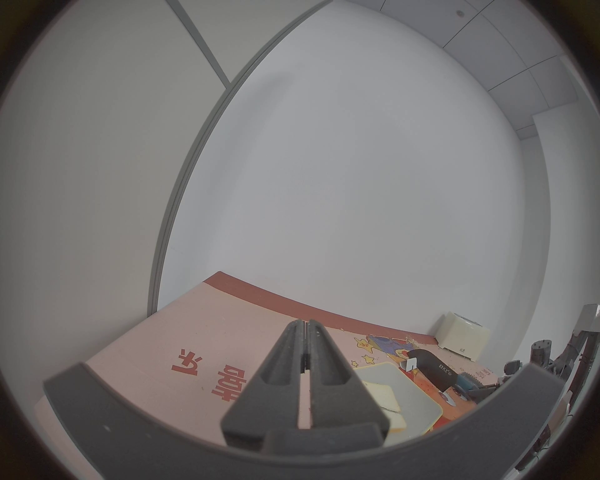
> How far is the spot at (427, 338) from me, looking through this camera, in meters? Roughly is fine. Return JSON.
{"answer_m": 0.57}
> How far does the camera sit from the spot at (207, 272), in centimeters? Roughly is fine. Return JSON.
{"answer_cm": 53}
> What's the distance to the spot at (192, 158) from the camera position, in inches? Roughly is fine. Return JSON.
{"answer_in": 8}
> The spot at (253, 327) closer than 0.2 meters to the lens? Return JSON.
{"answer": false}
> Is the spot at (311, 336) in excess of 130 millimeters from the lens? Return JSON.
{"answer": false}
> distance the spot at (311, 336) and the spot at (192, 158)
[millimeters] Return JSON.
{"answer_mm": 278}
